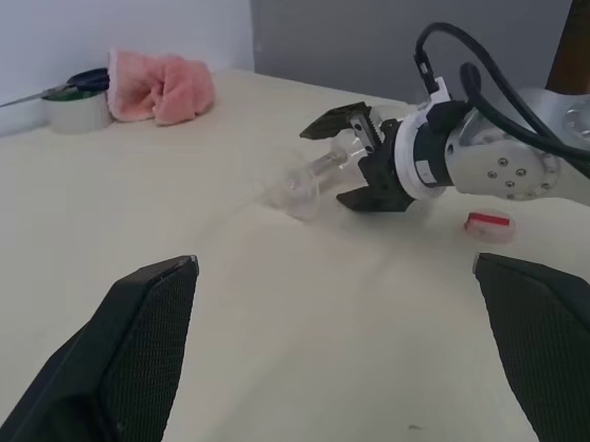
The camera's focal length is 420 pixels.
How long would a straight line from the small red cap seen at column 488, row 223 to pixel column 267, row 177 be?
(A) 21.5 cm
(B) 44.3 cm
A

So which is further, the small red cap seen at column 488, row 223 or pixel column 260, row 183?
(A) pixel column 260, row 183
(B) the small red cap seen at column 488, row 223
A

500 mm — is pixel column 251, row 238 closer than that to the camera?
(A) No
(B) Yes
B

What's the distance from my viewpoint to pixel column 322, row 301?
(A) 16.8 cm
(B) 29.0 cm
B

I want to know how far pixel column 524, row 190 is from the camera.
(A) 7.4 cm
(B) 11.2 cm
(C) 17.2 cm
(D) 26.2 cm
D

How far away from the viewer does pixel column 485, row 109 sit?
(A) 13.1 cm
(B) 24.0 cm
B

